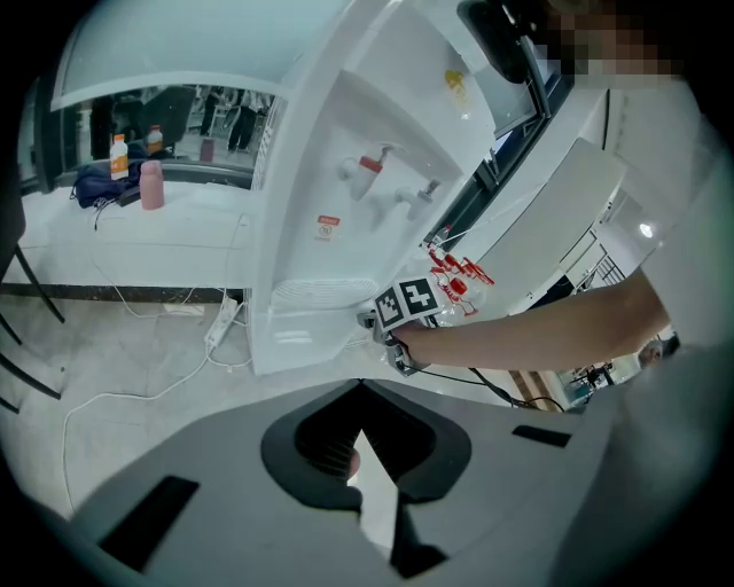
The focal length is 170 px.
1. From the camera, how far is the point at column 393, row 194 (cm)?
24.3
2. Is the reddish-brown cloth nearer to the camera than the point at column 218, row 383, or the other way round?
not in frame
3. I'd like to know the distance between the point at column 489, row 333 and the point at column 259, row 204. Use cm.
29.0
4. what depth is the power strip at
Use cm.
50.3
